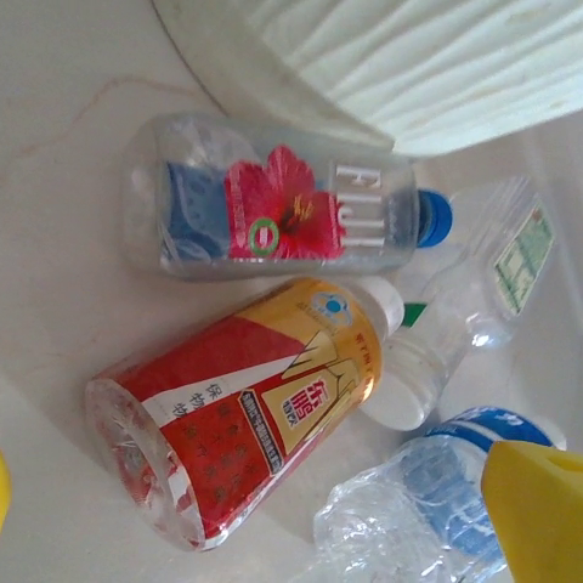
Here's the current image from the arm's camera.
In the end effector's own frame, reaching the flower-labelled bottle at (x=272, y=221) takes a move of 1 cm right, 2 cm up and 9 cm forward.
Measured from the fingertips, the red-labelled bottle at (x=248, y=406) is 4 cm away.
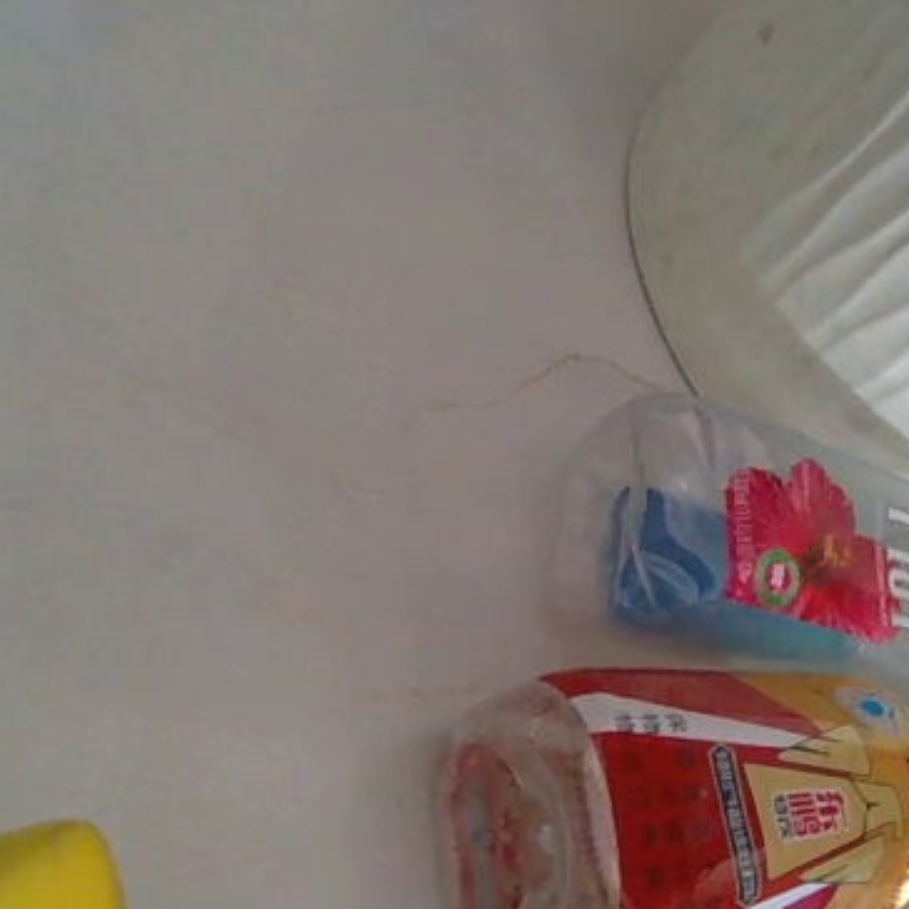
Measured from the fingertips, the red-labelled bottle at (x=750, y=827) is 9 cm away.
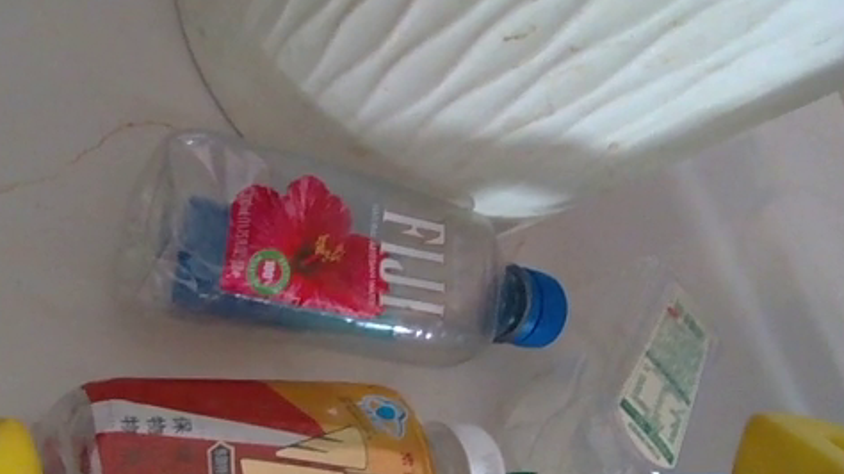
Measured from the fingertips, the green-and-white label at (x=640, y=391) is 19 cm away.
